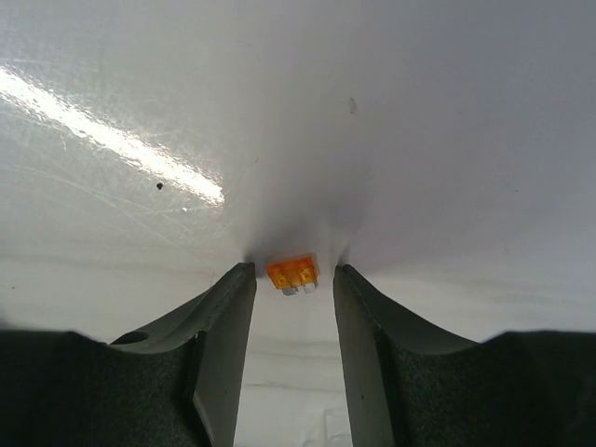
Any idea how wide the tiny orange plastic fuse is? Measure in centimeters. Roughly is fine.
2 centimetres.
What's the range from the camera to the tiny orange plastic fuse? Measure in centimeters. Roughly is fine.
15 centimetres.
